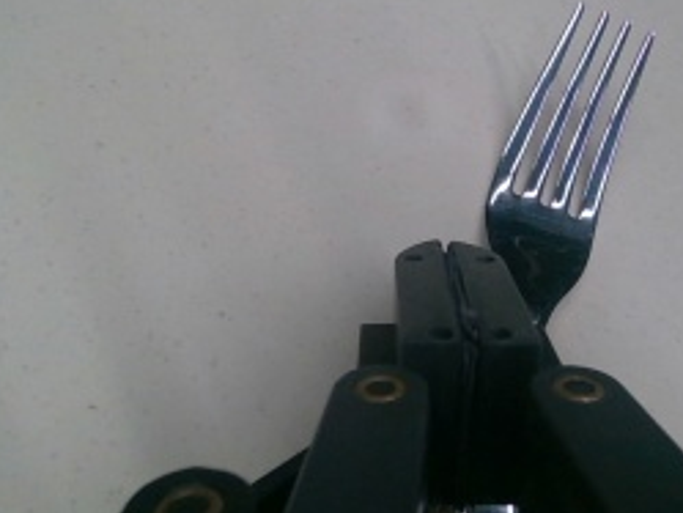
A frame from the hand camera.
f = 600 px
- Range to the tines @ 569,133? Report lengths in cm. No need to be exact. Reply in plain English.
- Measured from the camera, the tines @ 569,133 is 13 cm away.
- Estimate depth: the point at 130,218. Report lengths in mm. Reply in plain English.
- The camera is separated from the point at 130,218 by 112 mm.
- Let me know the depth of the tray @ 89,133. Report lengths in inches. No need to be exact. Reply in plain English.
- In camera coordinates, the tray @ 89,133 has a depth of 5 in.
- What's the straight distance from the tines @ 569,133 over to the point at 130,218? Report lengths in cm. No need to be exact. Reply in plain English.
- The direct distance between the tines @ 569,133 and the point at 130,218 works out to 10 cm.
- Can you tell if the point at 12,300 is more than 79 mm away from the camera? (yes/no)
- Yes
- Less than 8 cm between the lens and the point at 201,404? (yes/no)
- No
